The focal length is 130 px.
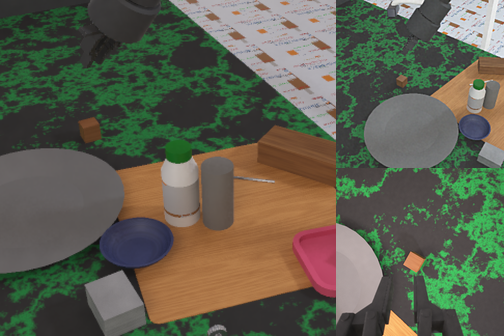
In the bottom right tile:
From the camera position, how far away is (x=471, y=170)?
217mm

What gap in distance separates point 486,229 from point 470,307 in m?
0.133

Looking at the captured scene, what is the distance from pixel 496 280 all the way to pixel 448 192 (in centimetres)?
16.8

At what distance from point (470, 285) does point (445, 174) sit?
7.71 inches

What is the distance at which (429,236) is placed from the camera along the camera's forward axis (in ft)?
0.744

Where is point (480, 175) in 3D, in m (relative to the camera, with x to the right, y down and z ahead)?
(0.102, -0.127, 0.214)

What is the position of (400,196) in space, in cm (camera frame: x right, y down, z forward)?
(-3.7, -10.4, 23.6)

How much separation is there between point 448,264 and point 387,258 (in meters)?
0.113

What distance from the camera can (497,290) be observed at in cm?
20.8

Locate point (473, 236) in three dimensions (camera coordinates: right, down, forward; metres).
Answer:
(0.090, -0.026, 0.215)

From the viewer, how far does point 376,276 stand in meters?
0.226

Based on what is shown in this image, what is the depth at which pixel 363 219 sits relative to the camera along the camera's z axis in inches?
9.72

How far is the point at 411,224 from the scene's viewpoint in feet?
0.761

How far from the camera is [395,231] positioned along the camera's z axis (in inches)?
9.32

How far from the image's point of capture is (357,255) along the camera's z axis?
9.29 inches

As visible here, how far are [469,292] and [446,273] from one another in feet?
0.164

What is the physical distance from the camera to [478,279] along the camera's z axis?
0.213 m

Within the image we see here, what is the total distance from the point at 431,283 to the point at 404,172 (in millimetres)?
209
